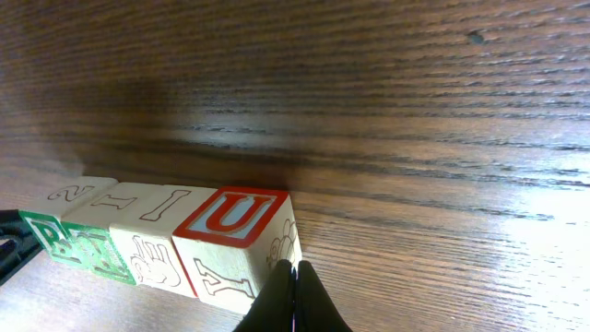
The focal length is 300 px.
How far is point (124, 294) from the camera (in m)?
0.207
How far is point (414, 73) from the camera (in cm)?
7.4
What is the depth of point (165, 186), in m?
0.128
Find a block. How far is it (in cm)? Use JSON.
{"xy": [234, 236], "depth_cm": 9.0}
